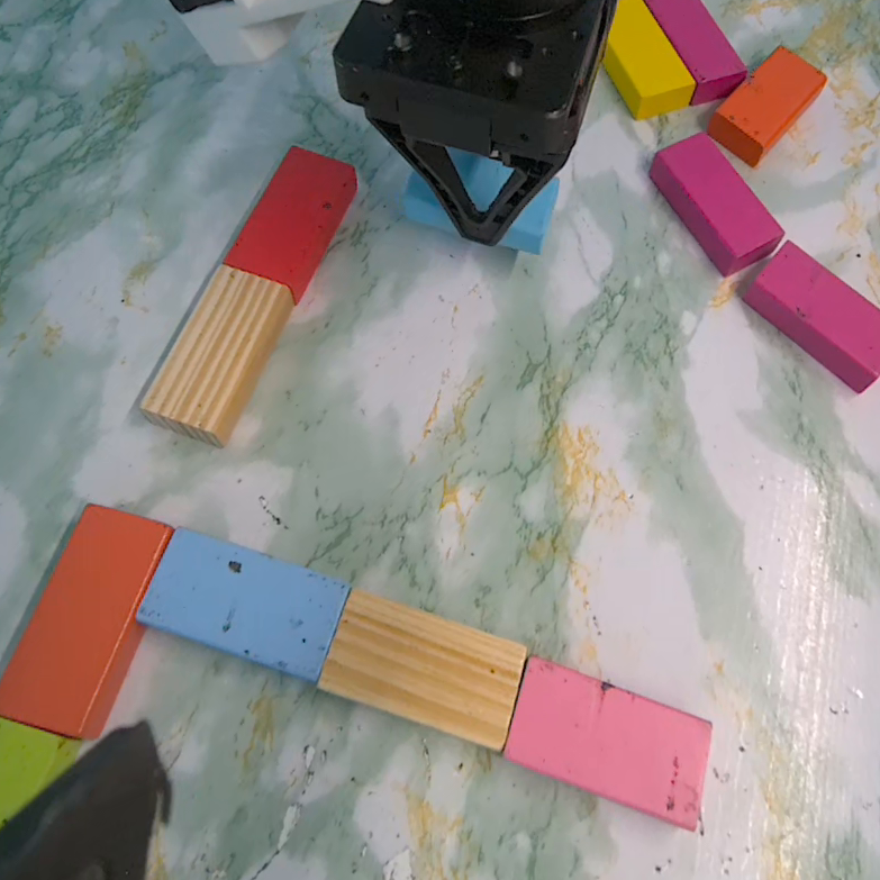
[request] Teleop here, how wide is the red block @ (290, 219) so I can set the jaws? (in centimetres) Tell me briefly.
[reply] Just about 3cm.
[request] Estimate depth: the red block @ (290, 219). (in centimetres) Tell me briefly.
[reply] Roughly 30cm from the viewpoint.
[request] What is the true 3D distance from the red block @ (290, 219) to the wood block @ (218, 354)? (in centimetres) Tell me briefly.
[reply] Estimated: 6cm.
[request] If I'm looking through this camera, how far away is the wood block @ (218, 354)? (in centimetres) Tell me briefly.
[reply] Roughly 27cm.
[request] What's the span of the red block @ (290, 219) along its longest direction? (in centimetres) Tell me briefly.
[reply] Probably 6cm.
